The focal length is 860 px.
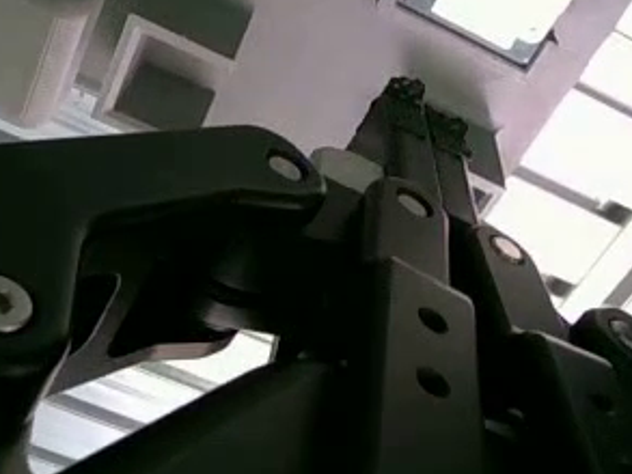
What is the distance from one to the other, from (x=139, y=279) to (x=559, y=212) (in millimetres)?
251

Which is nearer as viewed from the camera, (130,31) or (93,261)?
(93,261)

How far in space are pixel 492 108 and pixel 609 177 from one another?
0.184 feet

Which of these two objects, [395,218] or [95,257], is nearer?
[95,257]

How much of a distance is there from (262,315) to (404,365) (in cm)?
3.4

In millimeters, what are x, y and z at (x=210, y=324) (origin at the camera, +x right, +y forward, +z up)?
(-13, 111, -11)

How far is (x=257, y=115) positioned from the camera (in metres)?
0.303

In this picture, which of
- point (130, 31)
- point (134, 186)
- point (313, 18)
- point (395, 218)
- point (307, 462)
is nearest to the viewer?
point (307, 462)

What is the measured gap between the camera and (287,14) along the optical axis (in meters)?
0.280

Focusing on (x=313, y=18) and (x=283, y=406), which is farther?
(x=313, y=18)

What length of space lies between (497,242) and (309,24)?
0.171 metres

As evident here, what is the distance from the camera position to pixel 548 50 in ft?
0.881

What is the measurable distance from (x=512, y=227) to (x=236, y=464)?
0.271 m

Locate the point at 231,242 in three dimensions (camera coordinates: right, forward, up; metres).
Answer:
(-0.010, 0.108, -0.001)

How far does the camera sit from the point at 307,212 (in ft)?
0.366

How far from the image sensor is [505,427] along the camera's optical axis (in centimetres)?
9.6

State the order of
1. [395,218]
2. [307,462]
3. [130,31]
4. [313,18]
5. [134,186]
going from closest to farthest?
[307,462], [134,186], [395,218], [130,31], [313,18]

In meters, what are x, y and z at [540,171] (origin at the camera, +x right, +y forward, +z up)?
(0.084, 0.316, 0.025)

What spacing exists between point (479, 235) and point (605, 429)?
45 mm

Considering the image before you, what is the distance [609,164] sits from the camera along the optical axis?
1.022 feet

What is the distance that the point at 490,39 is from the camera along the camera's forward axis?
0.266 m

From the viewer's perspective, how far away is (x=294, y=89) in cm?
29.6

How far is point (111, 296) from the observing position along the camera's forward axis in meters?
0.099
